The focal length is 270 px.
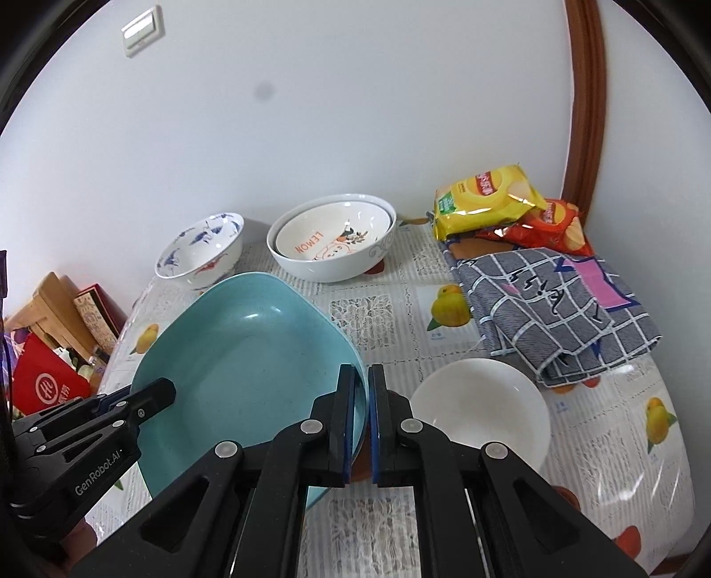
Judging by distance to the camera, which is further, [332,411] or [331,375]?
[331,375]

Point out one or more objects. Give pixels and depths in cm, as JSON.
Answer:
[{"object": "plain white bowl", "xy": [485, 405], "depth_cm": 21.5}, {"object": "folded checked cloth", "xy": [556, 307], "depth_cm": 27.3}]

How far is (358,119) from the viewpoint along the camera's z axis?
0.379m

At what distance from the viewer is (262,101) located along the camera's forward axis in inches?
13.30

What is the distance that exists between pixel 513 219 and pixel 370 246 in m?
0.218

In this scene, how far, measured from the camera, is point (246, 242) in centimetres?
51.8

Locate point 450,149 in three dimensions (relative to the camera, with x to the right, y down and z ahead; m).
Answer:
(0.161, -0.276, 0.418)

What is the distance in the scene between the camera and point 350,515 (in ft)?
0.615

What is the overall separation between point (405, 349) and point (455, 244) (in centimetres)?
20.3

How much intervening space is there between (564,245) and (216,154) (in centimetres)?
59.8

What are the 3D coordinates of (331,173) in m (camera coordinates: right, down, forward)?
(-0.052, -0.228, 0.444)

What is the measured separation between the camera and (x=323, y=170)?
1.438 feet

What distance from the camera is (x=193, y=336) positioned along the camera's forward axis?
15.9 cm

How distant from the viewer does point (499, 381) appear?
209 mm

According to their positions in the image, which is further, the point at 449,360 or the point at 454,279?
the point at 454,279

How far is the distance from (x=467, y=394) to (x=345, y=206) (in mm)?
361

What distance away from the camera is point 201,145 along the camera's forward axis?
14.62 inches

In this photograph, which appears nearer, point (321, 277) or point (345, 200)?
point (321, 277)
